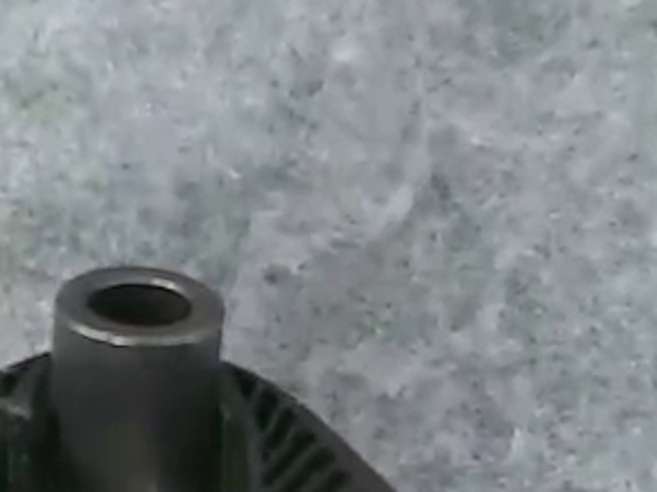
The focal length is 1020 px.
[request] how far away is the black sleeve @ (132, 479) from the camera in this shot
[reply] roughly 11.4 centimetres
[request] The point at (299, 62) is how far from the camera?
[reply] roughly 15.0 centimetres
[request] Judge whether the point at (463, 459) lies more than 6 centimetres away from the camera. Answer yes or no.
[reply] yes
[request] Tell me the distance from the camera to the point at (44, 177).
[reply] roughly 14.3 centimetres
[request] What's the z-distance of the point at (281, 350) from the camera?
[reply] roughly 14.9 centimetres
